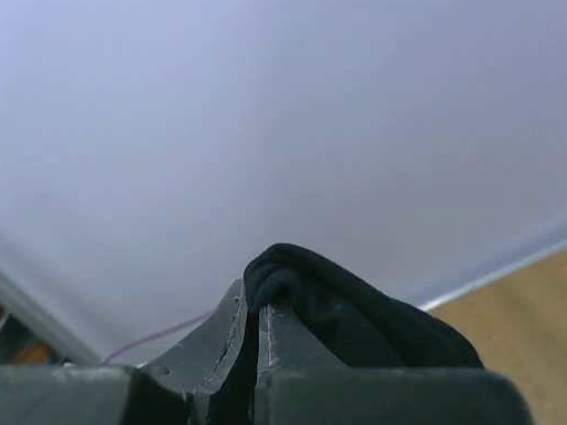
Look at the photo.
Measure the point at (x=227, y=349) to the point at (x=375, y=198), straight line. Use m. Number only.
0.714
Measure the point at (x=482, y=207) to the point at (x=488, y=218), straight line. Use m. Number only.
0.030
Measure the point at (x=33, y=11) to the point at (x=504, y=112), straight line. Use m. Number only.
0.705
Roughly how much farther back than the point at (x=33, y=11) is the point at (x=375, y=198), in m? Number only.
0.210
